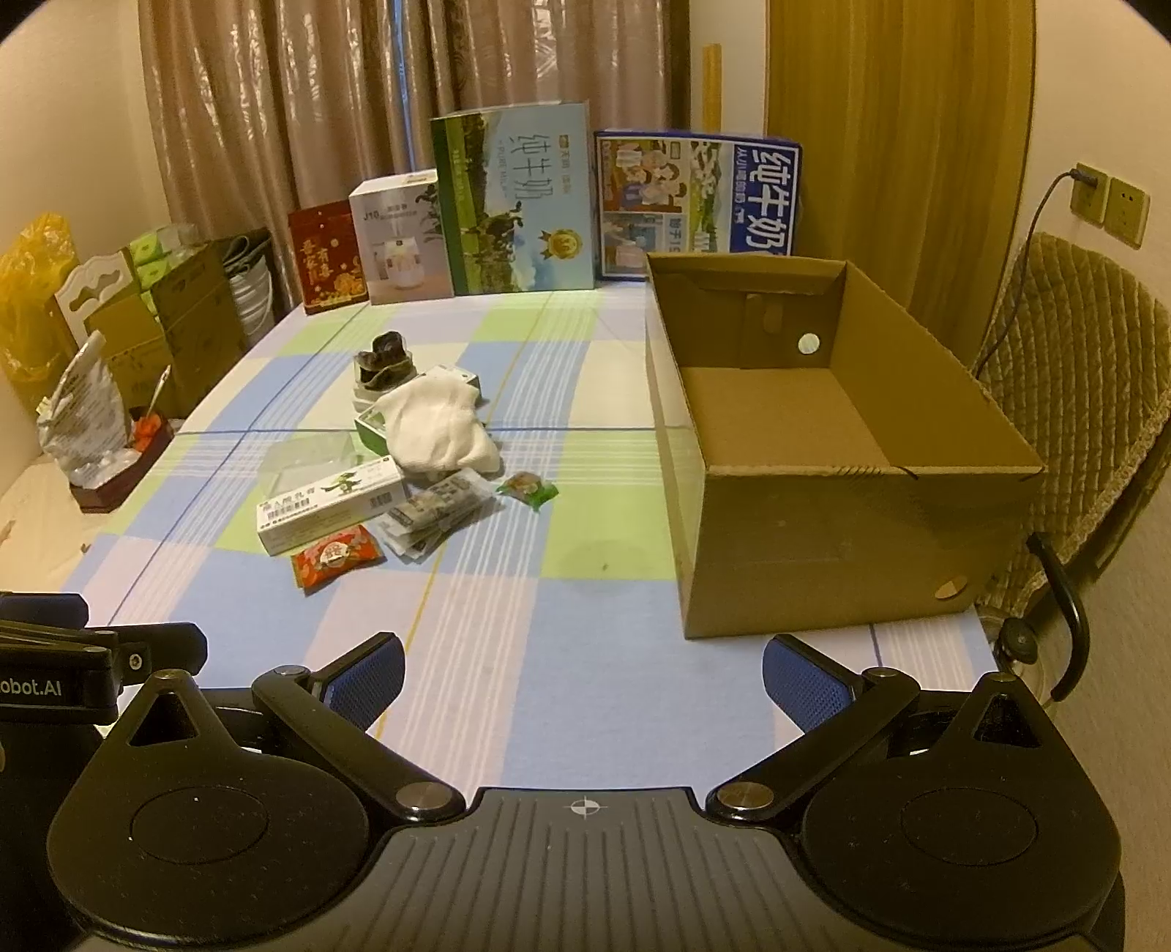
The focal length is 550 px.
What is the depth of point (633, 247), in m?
0.71
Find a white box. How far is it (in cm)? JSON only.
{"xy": [364, 491], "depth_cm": 40.1}
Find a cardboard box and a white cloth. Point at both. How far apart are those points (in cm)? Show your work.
Cardboard box: at (843, 477), depth ~ 23.3 cm
White cloth: at (437, 434), depth ~ 42.0 cm
Difference in the image plane ~ 23.9 cm
Depth difference = 42.0 - 23.3 = 18.7 cm
Straight-line distance = sqrt(difference in the image plane**2 + depth difference**2) = sqrt(23.9**2 + 18.7**2) = 30.3 cm
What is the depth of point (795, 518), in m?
0.25
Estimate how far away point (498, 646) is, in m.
0.32
